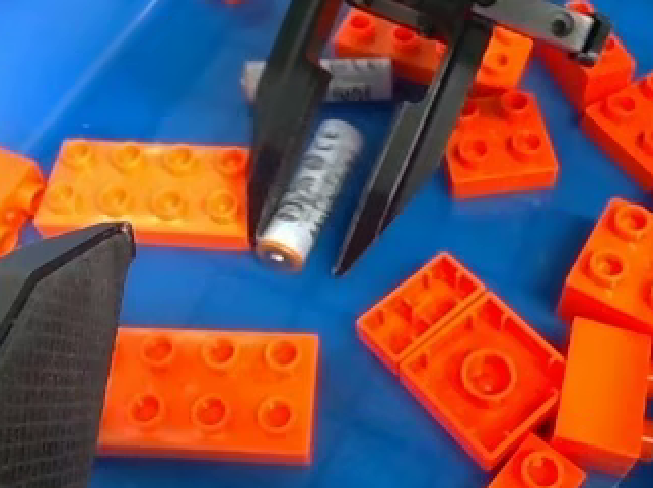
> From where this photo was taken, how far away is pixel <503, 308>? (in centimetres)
19.4cm
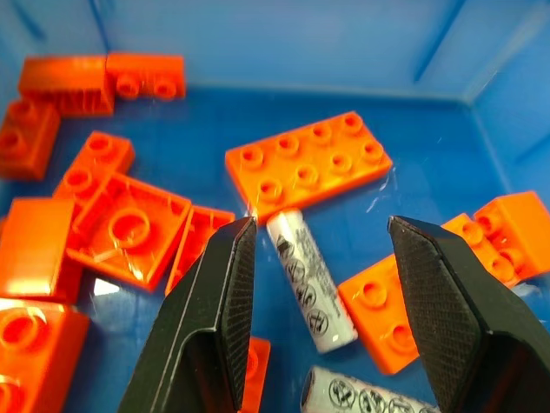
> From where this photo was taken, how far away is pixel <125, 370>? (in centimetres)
10.9cm
